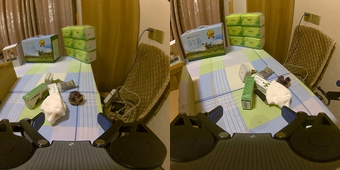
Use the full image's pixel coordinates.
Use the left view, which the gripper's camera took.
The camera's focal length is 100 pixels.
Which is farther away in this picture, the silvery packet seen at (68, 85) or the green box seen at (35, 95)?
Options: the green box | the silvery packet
the silvery packet
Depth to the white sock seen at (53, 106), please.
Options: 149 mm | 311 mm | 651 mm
311 mm
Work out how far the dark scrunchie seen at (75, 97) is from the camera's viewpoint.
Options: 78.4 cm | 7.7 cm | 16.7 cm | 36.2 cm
36.2 cm
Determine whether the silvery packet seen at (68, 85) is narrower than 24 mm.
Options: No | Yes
No
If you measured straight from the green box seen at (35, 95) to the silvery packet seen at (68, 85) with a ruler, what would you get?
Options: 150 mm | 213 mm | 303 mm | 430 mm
150 mm
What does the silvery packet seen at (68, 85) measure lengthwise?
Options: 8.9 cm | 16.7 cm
8.9 cm
